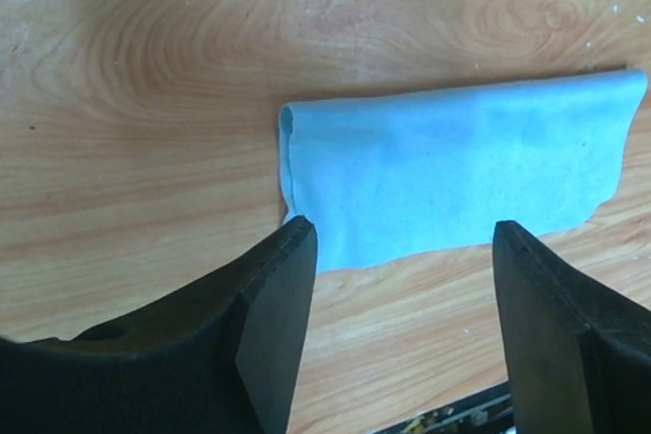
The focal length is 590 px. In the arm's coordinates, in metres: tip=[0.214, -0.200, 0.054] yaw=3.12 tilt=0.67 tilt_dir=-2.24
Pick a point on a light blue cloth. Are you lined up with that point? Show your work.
Light blue cloth: at (423, 165)
Spot straight below the gripper: (347, 169)
Offset right in the picture ≈ 0.028 m
Offset up in the picture ≈ -0.004 m
Picture right, in the arm's axes = (cos(yaw), sin(yaw)) = (cos(3.12), sin(3.12)) = (-1.000, 0.022)
Picture up, in the arm's axes = (-sin(yaw), cos(yaw)) = (-0.022, -1.000)
Move = offset right × picture right + offset up × picture up = 0.028 × (-1.000, 0.022) + (-0.004) × (-0.022, -1.000) = (-0.028, 0.005) m
Goal = tip + move = (0.214, -0.200) + (-0.028, 0.005) = (0.186, -0.195) m
Length of the move = √((-0.028)² + 0.005²) = 0.028 m
Lined up (within 0.02 m)? 0.028 ≥ 0.02, so no
